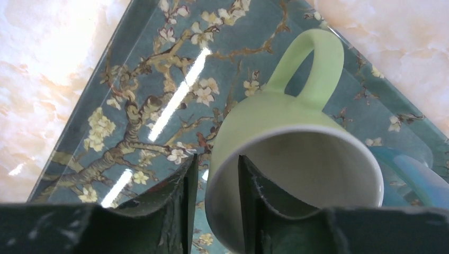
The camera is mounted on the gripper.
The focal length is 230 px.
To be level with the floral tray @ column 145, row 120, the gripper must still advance 0.06 metres.
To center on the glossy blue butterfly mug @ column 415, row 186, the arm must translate right.
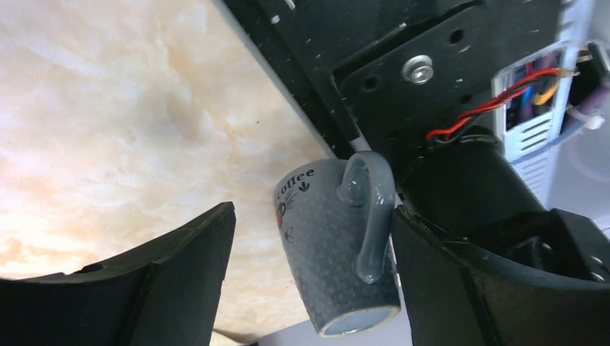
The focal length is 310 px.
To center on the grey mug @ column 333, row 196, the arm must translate right.
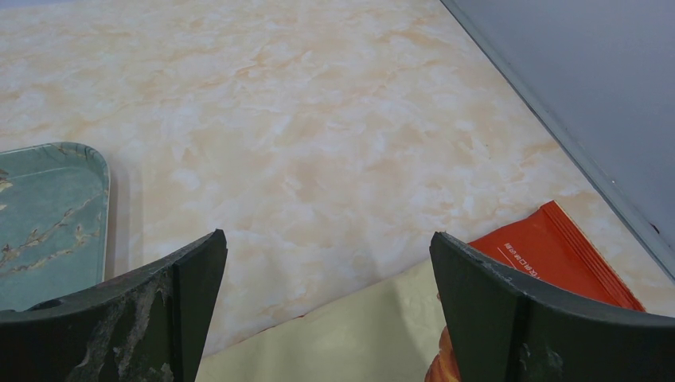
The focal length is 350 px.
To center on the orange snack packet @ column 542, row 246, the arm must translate right.
